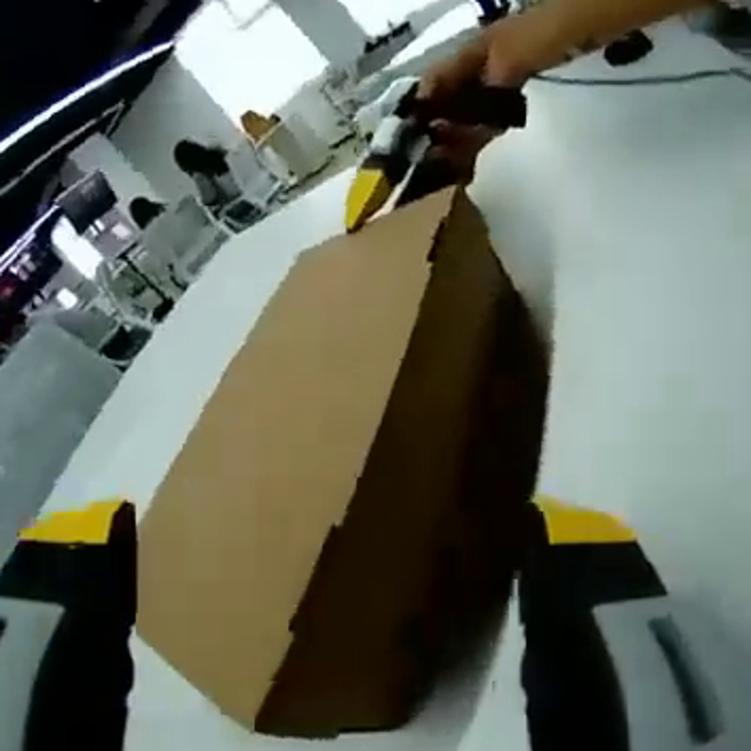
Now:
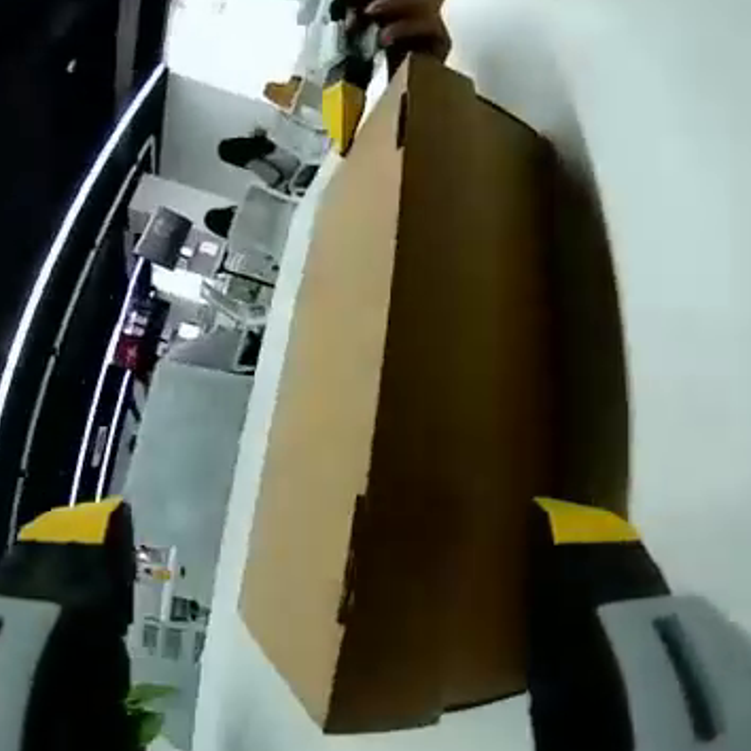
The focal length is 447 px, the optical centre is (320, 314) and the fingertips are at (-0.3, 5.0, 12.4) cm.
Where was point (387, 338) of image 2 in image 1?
[384, 414]
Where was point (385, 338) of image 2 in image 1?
[382, 413]
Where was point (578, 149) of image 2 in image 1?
[546, 314]
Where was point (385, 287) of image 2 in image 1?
[388, 374]
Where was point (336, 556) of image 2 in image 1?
[295, 568]
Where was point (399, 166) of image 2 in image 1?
[425, 278]
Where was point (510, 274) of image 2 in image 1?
[461, 403]
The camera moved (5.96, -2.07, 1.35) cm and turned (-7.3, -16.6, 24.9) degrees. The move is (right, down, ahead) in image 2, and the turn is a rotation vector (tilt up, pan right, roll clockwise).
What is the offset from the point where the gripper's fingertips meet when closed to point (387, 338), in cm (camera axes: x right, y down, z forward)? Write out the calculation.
Same point in image 1: (384, 414)
Lens distortion: small
With the camera's turn undone = (384, 414) rotated by (7.3, 16.6, -24.9) degrees = (548, 295)
Disparity in x = 548 - 387 = 161 px
Pixels from centre = 548 - 320 = 228 px
Depth = (focal length * move right - pixels from centre * move ahead) / disparity = (447 * 5.96 - 228 * 1.35) / 161 = (2664.12 - 307.8) / 161 = 2356.32 / 161 = 14.6 cm
Right of the camera = (x - centre x) * depth / focal length = (387 - 320) * 14.6 / 447 = 2.2 cm
Down from the camera = (y - centre y) * depth / focal length = (338 - 314) * 14.6 / 447 = 0.8 cm
From the fingertips = (right, down, depth) - fingertips = (2.2, 0.8, 14.6) - (-0.3, 5.0, 12.4) = (2.5, -4.2, 2.2) cm
Between the fingers? no
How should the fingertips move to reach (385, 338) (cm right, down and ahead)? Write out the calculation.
Same point in image 1: (382, 413)
Lens distortion: small
With the camera's turn undone = (382, 413) rotated by (7.3, 16.6, -24.9) degrees = (545, 295)
Disparity in x = 545 - 385 = 160 px
Pixels from centre = 545 - 320 = 225 px
Depth = (focal length * move right - pixels from centre * move ahead) / disparity = (447 * 5.96 - 225 * 1.35) / 160 = (2664.12 - 303.75) / 160 = 2360.37 / 160 = 14.8 cm
Right of the camera = (x - centre x) * depth / focal length = (385 - 320) * 14.8 / 447 = 2.2 cm
Down from the camera = (y - centre y) * depth / focal length = (338 - 314) * 14.8 / 447 = 0.8 cm
From the fingertips = (right, down, depth) - fingertips = (2.2, 0.8, 14.8) - (-0.3, 5.0, 12.4) = (2.5, -4.2, 2.4) cm
Between the fingers? no
